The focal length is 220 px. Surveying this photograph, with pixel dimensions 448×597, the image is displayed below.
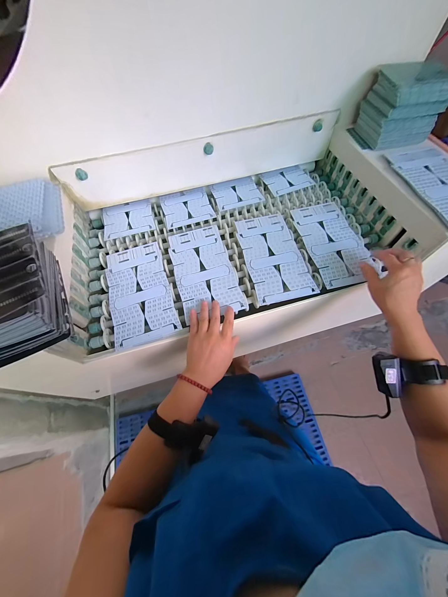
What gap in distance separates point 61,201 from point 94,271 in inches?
6.32

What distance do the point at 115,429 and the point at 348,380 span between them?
134.5 cm

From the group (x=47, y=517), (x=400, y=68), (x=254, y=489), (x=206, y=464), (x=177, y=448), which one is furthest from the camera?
(x=47, y=517)

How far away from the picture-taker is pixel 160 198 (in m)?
0.63

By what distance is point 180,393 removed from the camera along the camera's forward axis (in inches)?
14.55

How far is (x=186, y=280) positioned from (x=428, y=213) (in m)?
0.50

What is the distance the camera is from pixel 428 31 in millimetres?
490

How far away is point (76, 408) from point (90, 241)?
0.81m

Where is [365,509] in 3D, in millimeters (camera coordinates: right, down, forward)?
(132, 197, 207)

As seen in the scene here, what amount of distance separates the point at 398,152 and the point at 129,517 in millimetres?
835

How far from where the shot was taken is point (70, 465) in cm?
118.6

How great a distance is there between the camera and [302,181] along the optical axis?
25.19 inches

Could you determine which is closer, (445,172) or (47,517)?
(445,172)

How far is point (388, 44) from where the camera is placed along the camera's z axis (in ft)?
1.78

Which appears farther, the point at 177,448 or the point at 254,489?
the point at 177,448

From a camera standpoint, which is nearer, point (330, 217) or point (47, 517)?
point (330, 217)

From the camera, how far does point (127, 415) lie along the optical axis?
1.29 m

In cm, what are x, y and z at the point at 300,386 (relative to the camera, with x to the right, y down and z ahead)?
(42.5, 48.5, 122.4)

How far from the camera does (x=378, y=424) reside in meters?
1.09

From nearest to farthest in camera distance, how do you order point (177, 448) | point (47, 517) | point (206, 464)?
1. point (206, 464)
2. point (177, 448)
3. point (47, 517)

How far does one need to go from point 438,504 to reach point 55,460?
161.1 cm

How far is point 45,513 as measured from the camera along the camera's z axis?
3.782 feet

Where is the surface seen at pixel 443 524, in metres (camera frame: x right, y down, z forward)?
(0.265, 0.273, 0.268)
